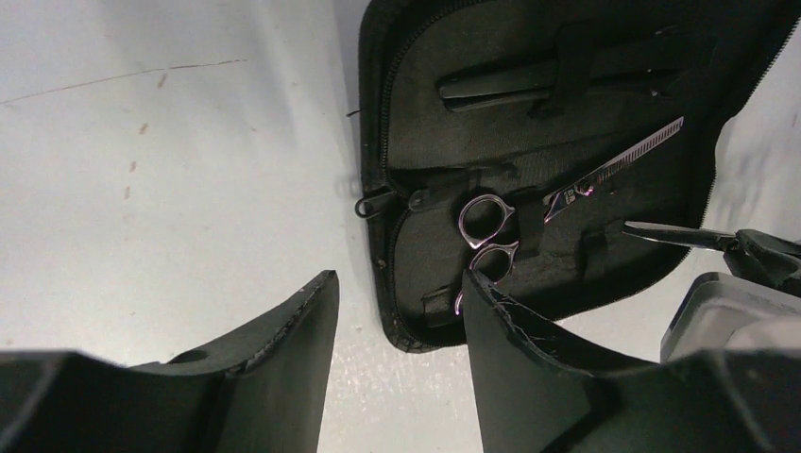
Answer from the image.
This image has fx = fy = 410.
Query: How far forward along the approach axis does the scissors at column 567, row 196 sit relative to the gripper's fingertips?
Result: 7.3 centimetres
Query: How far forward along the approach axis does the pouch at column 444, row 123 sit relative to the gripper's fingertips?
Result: 6.6 centimetres
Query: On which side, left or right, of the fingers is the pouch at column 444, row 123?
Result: right
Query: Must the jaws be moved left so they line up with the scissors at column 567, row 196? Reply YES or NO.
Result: NO
